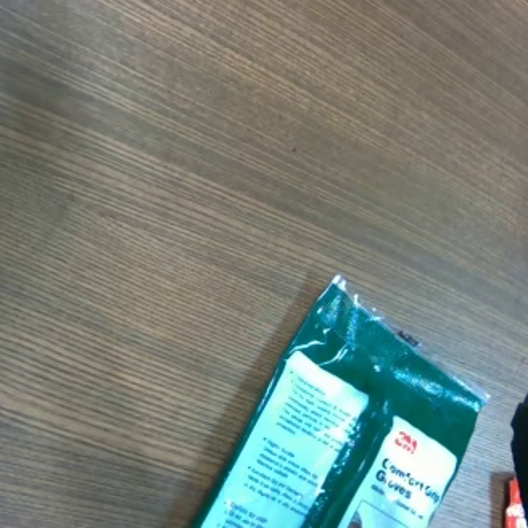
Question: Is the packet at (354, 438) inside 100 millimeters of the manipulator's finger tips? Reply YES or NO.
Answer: NO

